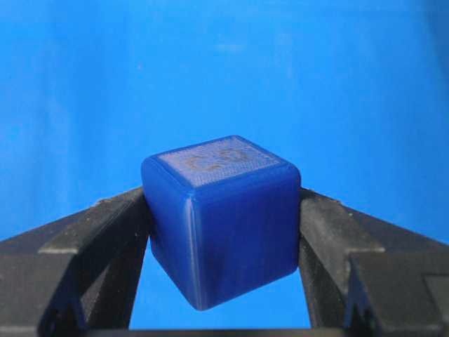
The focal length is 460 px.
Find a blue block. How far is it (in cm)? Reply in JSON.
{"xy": [221, 214], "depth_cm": 11.8}
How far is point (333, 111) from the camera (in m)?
0.467
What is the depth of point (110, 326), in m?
0.115
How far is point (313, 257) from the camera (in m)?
0.130
